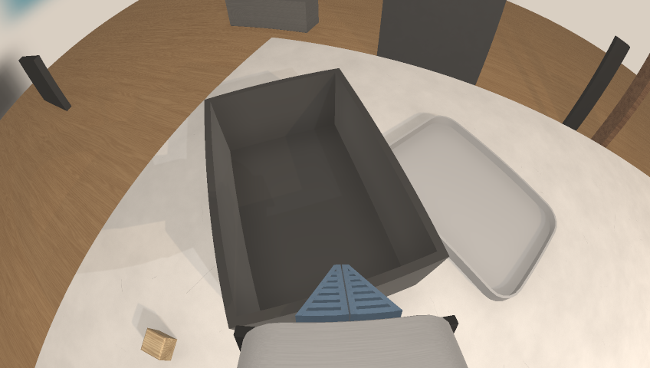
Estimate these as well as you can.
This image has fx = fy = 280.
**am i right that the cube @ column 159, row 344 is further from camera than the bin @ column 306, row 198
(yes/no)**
no

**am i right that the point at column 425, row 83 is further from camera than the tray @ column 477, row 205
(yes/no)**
yes

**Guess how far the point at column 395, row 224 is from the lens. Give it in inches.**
It's 9.9 in away.

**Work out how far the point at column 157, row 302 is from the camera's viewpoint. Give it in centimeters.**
Somewhere near 23.9 cm.

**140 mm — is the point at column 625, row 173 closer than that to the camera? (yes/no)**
no

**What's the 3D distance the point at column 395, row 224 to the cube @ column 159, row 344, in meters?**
0.251 m

